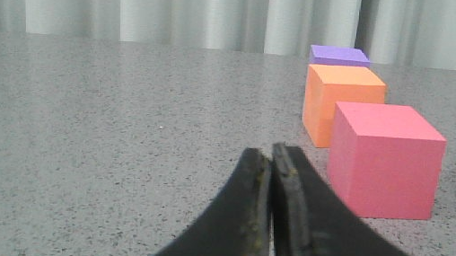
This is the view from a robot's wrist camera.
object width the red-pink cube at (386, 152) (centimetres): 7.9
further back: the purple cube at (321, 55) or the red-pink cube at (386, 152): purple cube
the orange cube at (329, 84) depth value (centimetres): 37.8
distance the red-pink cube at (386, 152) to the orange cube at (329, 84) (centimetres): 10.5
